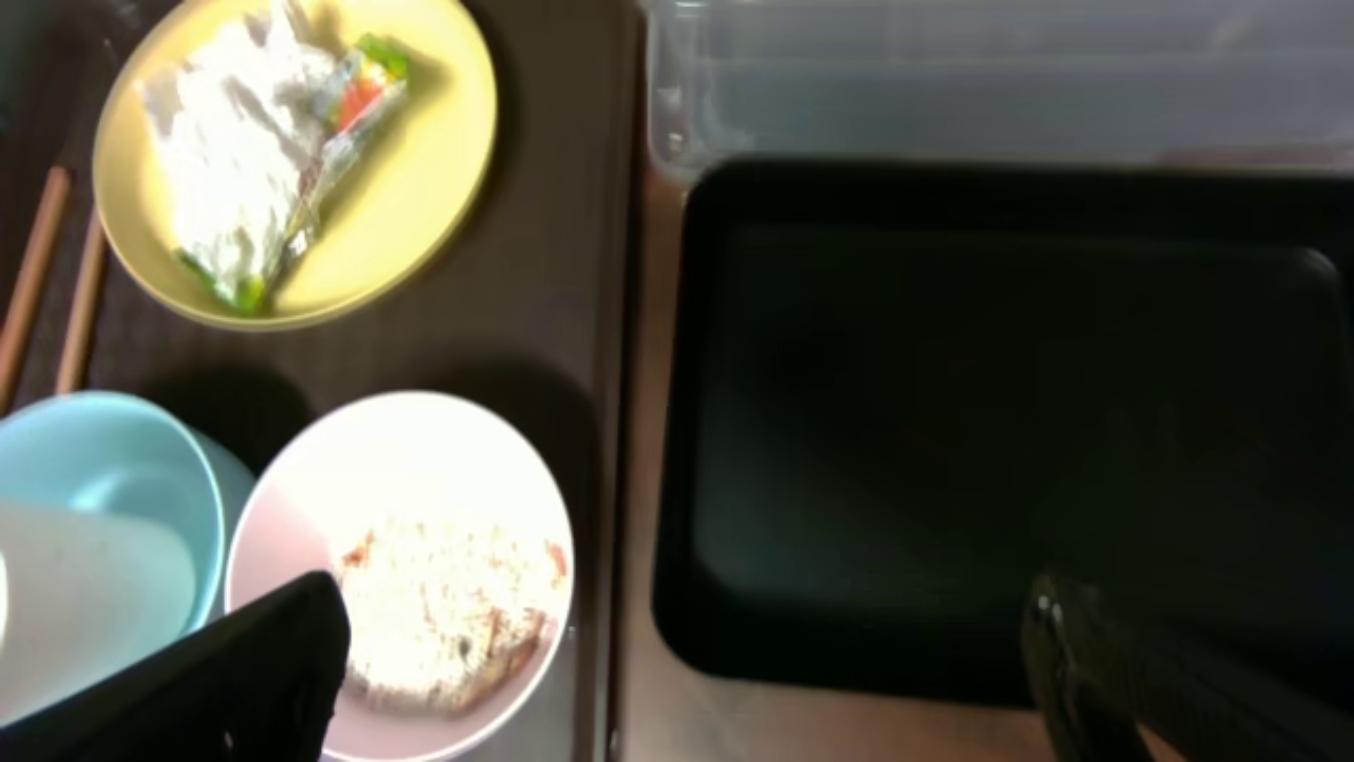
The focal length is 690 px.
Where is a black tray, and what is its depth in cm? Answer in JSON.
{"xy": [1012, 388], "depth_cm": 26.9}
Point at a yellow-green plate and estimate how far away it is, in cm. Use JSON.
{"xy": [396, 210], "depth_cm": 30.6}
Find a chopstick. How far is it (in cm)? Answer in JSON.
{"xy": [92, 261], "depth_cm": 31.1}
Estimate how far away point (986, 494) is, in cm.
26.1
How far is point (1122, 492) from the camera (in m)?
0.257
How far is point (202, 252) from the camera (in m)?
0.290
